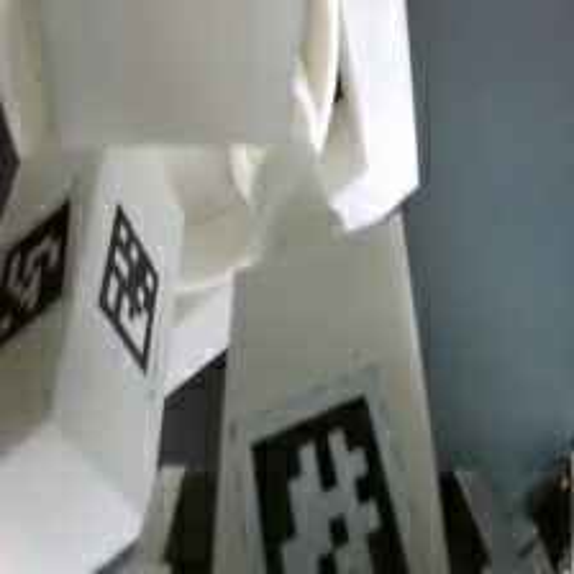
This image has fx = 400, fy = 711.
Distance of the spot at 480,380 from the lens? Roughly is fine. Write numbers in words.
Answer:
Thirty-two centimetres
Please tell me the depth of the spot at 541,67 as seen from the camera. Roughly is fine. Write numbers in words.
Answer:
Twenty centimetres
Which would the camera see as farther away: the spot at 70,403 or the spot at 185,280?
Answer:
The spot at 185,280
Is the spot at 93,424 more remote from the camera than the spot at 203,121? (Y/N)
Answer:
Y
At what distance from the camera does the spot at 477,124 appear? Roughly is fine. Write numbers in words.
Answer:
Twenty-one centimetres
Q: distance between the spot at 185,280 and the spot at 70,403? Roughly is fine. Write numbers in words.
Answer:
Seven centimetres
